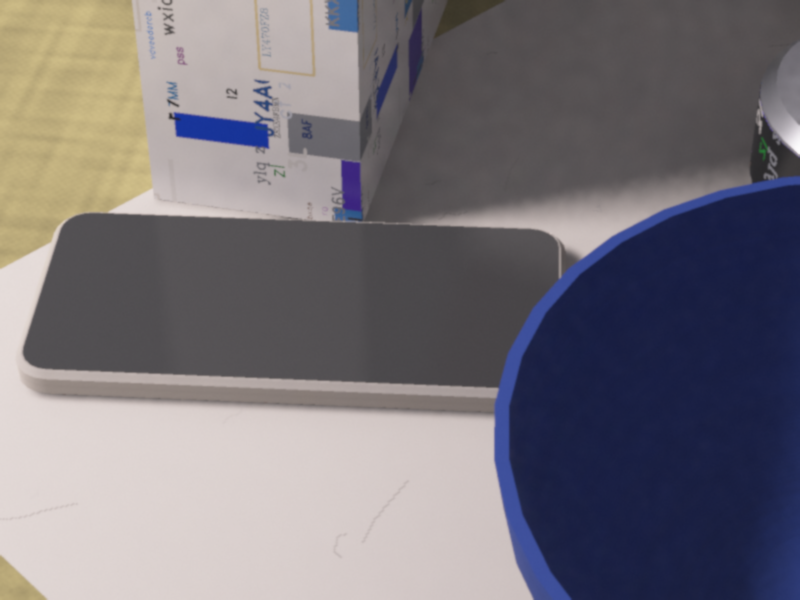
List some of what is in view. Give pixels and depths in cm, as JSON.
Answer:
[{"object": "phone", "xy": [283, 310], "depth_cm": 50.4}]

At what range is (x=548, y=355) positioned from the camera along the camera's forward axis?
1.377 ft

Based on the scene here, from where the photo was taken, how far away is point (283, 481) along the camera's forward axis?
469 mm

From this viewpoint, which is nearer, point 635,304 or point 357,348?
point 635,304

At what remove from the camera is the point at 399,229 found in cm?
53.0

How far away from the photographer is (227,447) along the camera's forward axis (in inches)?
18.81

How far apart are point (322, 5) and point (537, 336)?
13.0 centimetres

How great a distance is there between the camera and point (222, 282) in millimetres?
513

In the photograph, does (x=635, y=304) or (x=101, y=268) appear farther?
(x=101, y=268)

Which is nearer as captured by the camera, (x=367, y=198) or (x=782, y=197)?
(x=782, y=197)

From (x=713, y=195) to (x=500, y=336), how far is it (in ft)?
0.252

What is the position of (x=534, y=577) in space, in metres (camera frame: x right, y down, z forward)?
(0.025, 0.052, 0.360)

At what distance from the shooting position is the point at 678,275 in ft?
1.471

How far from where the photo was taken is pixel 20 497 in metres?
0.465

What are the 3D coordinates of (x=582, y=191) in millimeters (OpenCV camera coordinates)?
(53, -31, 556)

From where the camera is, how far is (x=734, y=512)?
1.480ft

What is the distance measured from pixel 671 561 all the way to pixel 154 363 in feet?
0.464

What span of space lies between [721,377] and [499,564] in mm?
69
